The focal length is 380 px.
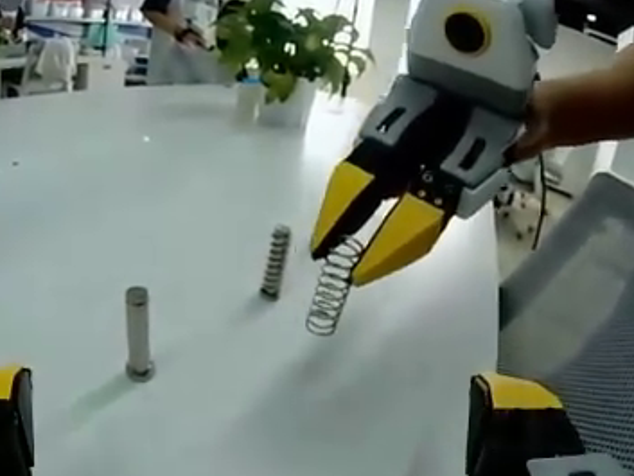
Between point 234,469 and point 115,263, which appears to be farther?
point 115,263

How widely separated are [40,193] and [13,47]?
288.0 centimetres

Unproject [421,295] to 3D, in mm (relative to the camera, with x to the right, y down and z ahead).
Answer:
(94, 52, 331)

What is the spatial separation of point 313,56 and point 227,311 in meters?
0.718

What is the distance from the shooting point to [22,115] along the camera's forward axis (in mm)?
616

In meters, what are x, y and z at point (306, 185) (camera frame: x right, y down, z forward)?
(-0.015, -0.073, 0.531)

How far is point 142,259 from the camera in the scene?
28.8 centimetres

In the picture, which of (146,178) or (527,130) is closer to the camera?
(527,130)

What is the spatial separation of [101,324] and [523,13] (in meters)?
0.310

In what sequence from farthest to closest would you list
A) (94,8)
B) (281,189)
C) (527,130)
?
(94,8) → (281,189) → (527,130)

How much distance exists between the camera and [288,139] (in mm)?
773

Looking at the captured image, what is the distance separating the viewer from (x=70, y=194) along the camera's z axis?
35.5 cm

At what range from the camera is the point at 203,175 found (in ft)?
1.612

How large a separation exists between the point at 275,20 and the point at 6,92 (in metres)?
2.449

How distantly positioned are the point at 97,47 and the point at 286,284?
3838 millimetres

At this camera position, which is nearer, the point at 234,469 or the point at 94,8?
the point at 234,469

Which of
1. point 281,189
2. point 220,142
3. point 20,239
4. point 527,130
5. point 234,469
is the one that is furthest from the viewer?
point 220,142

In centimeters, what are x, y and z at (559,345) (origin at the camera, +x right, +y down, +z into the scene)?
(20.7, 9.4, 26.6)

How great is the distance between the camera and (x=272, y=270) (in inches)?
10.84

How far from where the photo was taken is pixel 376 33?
455.8 cm

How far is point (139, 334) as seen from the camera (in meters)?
0.175

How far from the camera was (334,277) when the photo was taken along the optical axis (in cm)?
16.5

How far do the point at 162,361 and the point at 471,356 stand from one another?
21.7 cm
